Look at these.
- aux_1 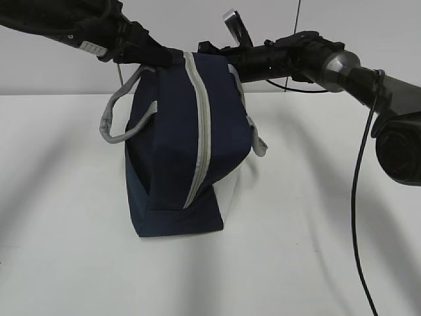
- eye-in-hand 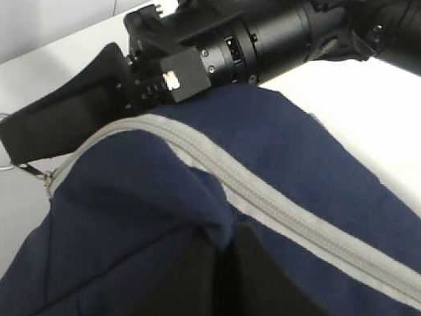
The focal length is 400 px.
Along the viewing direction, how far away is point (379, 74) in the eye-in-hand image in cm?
60.5 centimeters
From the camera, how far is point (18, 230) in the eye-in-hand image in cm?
32.9 centimeters
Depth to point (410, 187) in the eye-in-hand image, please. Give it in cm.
50.0 centimeters
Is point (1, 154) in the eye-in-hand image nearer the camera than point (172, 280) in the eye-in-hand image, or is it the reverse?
Point (172, 280) in the eye-in-hand image
